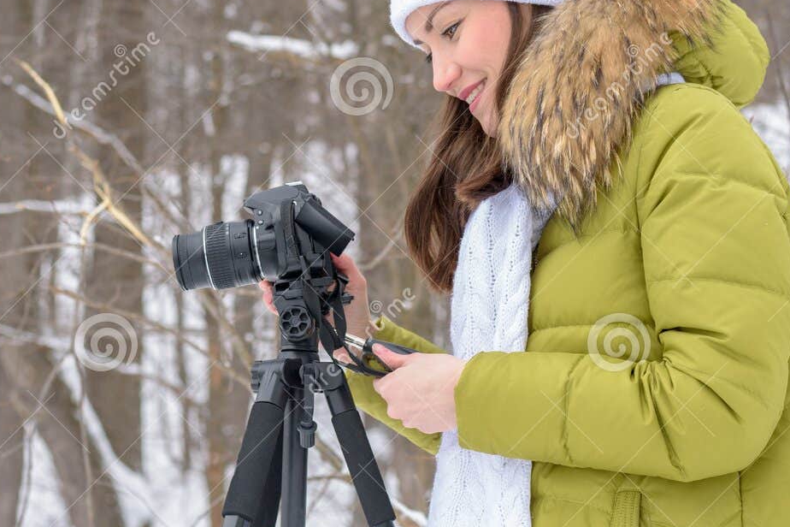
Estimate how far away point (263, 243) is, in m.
1.943
